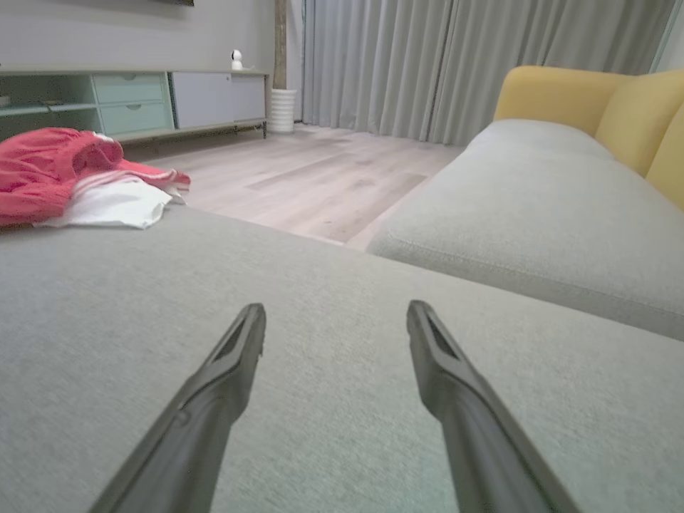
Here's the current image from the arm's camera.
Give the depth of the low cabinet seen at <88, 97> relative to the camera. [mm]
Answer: 1746 mm.
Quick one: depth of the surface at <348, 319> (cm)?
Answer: 25.2 cm.
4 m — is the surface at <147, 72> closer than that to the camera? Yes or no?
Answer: Yes.
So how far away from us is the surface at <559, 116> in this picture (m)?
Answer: 2.292 m.
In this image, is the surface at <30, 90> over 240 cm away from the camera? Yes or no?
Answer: No.
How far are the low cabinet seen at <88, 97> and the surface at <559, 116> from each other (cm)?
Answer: 269.5 cm.
